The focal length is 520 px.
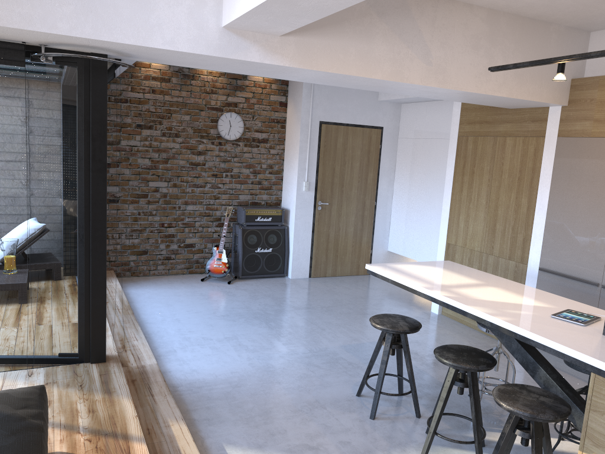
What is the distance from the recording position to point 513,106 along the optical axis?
4.78 m

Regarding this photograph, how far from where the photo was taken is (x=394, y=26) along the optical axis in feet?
11.7

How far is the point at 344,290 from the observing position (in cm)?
670

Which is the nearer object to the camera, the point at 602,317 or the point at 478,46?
the point at 602,317

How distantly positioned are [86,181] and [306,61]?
1.62m

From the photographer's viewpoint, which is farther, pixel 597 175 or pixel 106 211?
pixel 597 175

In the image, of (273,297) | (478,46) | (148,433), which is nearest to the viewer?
(148,433)

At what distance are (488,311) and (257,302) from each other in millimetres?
3359

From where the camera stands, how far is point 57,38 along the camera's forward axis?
285 cm

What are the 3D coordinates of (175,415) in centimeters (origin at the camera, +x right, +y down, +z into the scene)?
(-77, 110, 318)

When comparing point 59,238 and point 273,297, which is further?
point 273,297

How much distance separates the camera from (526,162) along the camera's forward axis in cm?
482

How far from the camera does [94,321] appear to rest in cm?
355

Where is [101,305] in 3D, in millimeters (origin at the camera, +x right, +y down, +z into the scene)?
(-1364, 480, 3553)

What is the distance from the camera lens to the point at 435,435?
11.0ft

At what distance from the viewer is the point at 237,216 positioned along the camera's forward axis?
23.1ft

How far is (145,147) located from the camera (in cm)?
646

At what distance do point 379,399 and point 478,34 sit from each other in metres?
2.79

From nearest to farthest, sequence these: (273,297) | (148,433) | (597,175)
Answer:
(148,433) → (597,175) → (273,297)

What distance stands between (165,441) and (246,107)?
4.91 metres

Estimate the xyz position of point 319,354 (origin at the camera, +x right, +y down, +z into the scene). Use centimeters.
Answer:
(15, 104, 455)

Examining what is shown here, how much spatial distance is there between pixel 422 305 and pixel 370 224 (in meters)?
1.67

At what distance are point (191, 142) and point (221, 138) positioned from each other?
1.32ft
